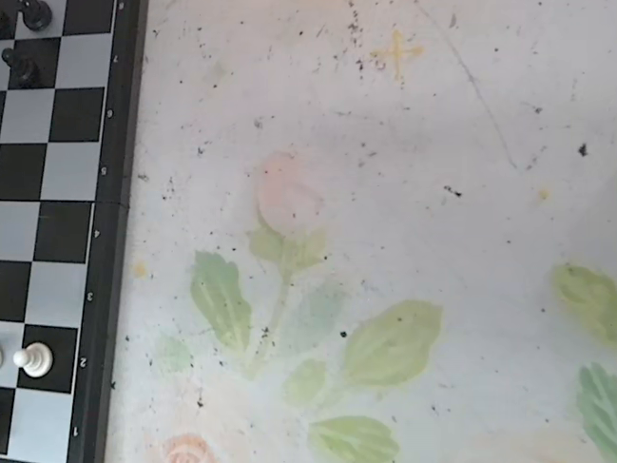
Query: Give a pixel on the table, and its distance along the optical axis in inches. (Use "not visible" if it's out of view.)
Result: 533,190, 13.4 in
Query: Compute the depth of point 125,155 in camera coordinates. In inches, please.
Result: 13.3
